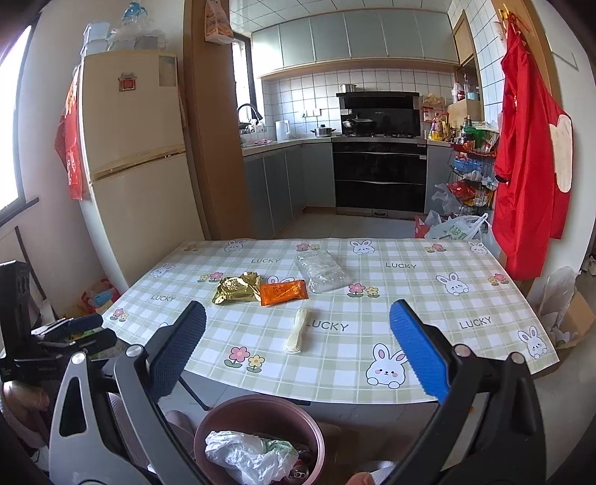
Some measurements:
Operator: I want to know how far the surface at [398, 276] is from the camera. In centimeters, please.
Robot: 57.2
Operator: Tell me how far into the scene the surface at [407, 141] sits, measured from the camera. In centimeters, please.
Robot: 175.8
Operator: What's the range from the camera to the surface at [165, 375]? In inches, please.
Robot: 2.7
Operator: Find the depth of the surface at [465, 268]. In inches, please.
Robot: 21.5
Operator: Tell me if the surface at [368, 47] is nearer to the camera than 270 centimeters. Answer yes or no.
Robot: yes
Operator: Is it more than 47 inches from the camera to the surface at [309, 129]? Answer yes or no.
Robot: yes
